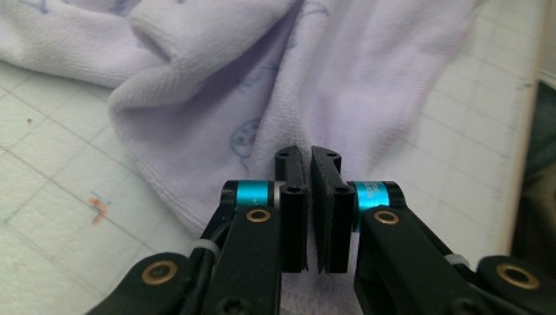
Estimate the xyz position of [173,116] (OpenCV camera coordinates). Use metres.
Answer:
(-0.038, -0.015, 0.104)

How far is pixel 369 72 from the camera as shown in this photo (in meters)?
0.144

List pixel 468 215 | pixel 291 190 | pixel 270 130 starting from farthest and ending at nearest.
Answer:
1. pixel 468 215
2. pixel 270 130
3. pixel 291 190

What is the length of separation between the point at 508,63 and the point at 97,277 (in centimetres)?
23.0

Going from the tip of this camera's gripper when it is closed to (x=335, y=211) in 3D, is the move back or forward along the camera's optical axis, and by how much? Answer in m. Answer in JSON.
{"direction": "back", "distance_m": 0.038}

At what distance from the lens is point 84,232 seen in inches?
4.12

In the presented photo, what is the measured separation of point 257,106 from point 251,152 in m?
0.020

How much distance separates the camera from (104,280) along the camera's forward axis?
9.9cm

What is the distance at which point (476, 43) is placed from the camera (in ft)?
0.555

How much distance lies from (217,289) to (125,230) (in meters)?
0.073

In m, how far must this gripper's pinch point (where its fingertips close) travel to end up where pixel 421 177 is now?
0.056

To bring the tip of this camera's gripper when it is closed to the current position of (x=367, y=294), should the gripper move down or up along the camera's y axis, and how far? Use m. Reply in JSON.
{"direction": "down", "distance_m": 0.027}

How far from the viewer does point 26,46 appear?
0.127 meters

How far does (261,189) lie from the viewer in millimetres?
82

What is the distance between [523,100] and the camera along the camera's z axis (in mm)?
154

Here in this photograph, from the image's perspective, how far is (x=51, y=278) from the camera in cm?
9.7

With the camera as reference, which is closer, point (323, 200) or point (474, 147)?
point (323, 200)

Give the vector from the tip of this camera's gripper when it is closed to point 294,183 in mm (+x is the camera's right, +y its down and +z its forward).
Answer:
(-5, 0, -33)

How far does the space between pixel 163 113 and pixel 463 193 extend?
13.0cm

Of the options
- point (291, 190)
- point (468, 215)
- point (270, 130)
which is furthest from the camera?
point (468, 215)

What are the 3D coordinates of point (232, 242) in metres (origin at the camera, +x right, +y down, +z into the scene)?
(-0.010, 0.018, 0.062)

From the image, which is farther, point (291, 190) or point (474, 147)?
point (474, 147)

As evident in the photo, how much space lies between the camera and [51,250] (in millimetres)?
101

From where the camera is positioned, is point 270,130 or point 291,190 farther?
point 270,130

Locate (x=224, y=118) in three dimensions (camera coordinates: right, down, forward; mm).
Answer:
(-21, -15, 111)

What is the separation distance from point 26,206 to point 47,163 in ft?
0.059

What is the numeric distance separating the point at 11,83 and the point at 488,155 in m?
0.225
